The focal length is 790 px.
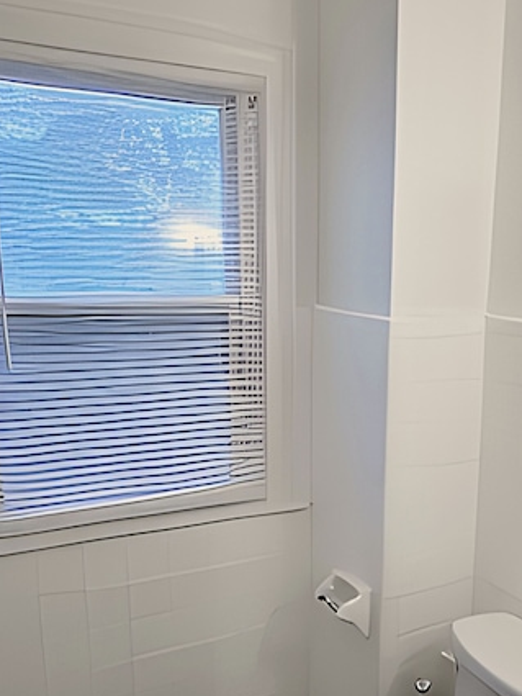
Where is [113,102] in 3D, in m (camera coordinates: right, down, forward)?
(-0.33, -0.56, 1.96)

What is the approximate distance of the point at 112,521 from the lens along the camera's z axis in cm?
202

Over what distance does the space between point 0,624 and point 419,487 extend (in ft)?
3.52

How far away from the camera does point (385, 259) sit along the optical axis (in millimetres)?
1855

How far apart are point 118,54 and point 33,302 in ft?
1.95

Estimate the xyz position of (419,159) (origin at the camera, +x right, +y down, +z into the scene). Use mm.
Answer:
(369, -429, 1840)

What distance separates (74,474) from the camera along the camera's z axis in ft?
6.48

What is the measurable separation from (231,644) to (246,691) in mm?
165

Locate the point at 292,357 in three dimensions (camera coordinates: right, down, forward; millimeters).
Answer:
(88, 31, 2163)

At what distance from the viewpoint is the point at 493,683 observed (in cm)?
154

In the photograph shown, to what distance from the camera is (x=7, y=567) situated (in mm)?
1923

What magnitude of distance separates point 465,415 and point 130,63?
115 cm

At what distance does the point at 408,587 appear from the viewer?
6.31ft

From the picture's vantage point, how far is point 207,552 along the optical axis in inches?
83.6

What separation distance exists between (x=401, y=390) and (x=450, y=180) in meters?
0.51

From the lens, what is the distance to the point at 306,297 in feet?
7.09

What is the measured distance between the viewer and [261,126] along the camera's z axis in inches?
81.9

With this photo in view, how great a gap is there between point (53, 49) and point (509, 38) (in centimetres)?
104
